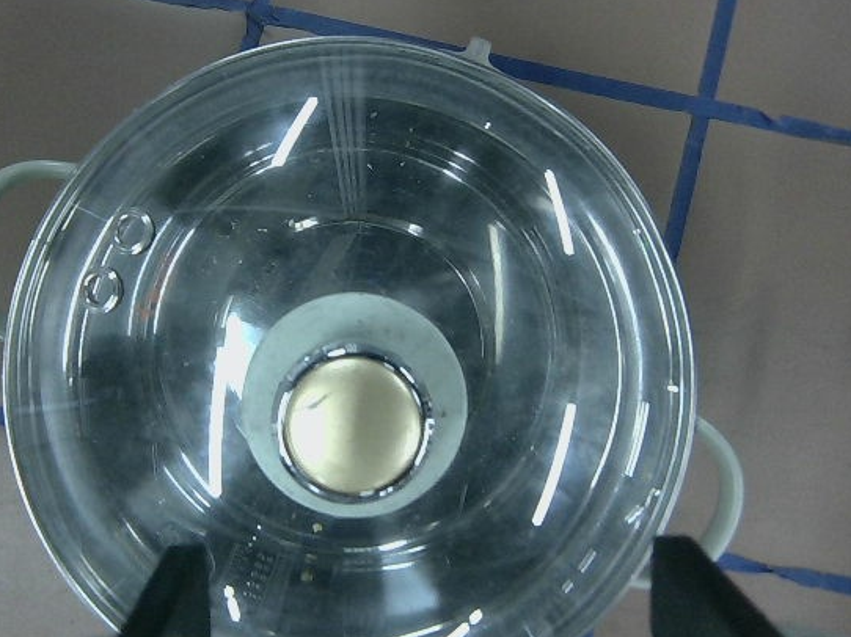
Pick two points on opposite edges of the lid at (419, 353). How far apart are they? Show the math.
Real size ≈ 24.2 cm
Edge pixels: (7, 353), (691, 353)
Size in the image = 691 - 7 = 684 px
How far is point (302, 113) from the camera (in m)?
0.27
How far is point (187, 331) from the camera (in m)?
0.32
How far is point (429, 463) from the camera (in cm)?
21.3
